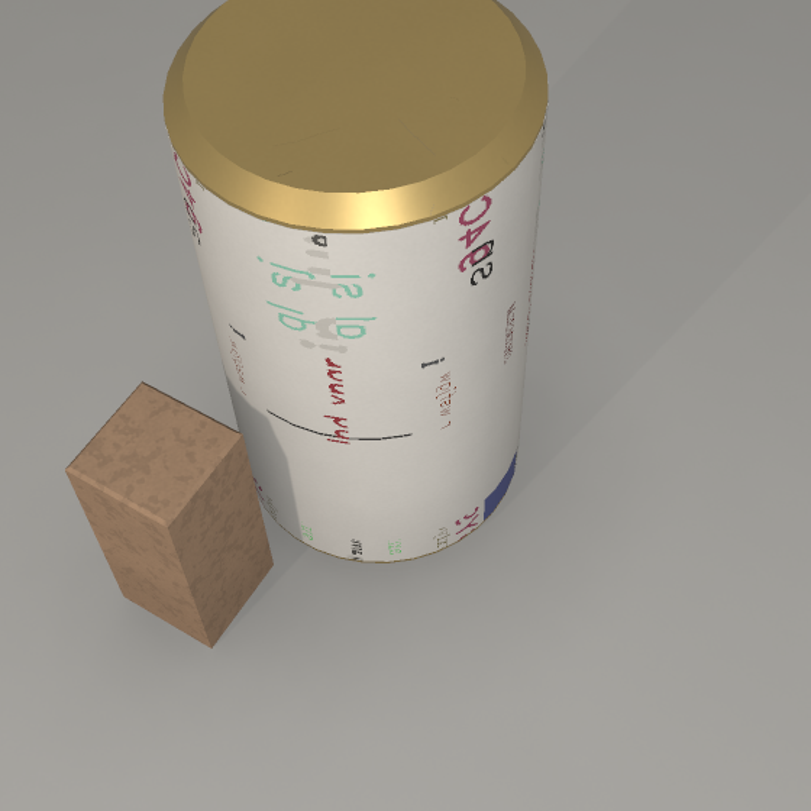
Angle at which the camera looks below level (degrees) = 56
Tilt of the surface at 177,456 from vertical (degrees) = 90
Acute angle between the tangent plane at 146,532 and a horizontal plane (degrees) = 90
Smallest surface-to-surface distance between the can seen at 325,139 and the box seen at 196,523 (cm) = 0.7
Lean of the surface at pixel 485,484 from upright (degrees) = 0
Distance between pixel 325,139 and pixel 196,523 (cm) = 8.5
